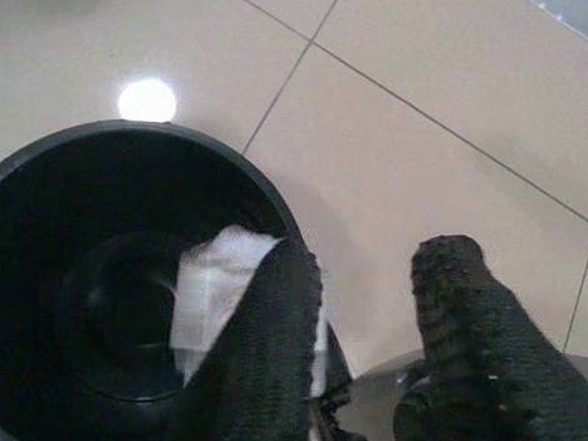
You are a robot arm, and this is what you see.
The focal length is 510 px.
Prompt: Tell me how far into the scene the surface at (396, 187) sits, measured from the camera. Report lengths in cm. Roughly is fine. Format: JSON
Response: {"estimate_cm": 72}

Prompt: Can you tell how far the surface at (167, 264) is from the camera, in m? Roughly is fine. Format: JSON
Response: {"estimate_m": 0.61}

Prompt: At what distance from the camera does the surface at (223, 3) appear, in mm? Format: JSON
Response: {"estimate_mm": 709}

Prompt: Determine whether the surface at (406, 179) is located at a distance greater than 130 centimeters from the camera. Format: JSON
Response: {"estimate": false}

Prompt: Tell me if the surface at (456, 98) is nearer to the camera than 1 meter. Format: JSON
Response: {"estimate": true}

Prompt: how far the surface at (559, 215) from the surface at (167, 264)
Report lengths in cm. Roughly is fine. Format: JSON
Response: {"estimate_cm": 62}

